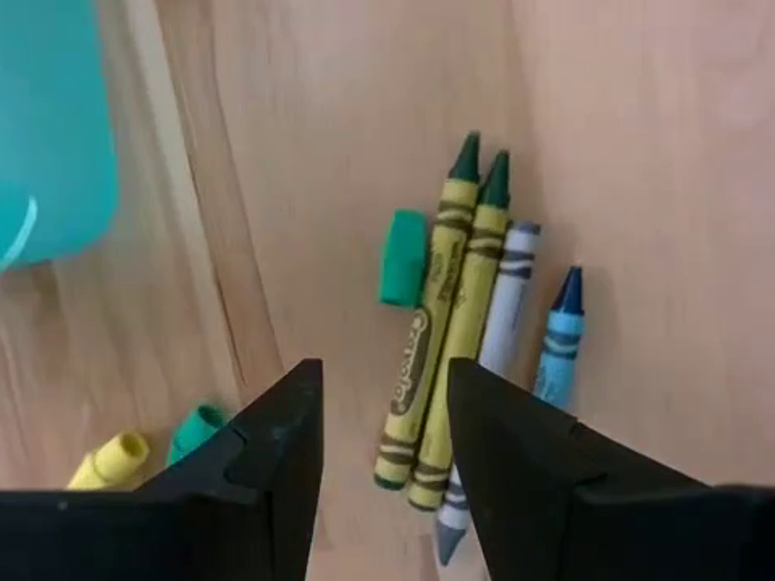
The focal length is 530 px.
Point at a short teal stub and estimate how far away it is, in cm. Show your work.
Position in the image: (402, 257)
Opposite edges: (398, 306), (410, 210)
Span in pixels = √((410 − 398)² + (306 − 210)²) = 97 px
Physical span ≈ 2.4 cm
Depth = focal length × physical span / span in pixels = 530 × 2.4 / 97 = 13.1 cm
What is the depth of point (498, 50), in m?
0.13
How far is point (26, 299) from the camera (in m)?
0.14
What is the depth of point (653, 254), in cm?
13.3
